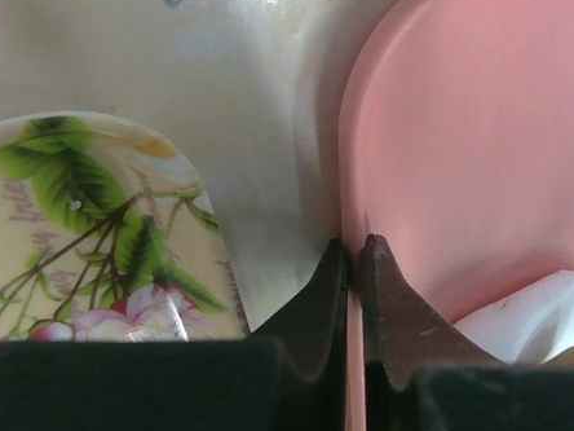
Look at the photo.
- 3D dist pixel (167, 334) to pixel (35, 325) (millimeters): 28
- Euclidean distance pixel (9, 148) to pixel (212, 39) (millimeters): 40
- dist pixel (327, 166) to pixel (123, 96) (millimeters): 52
- closer to viewer pixel (283, 140) vs pixel (123, 96): pixel (123, 96)
- pixel (212, 39) depth from viewpoint (millimeters): 108
- sensor-to-pixel (35, 325) distance (millimeters): 118
- farther-by pixel (167, 334) vs pixel (9, 148) (millimeters): 37
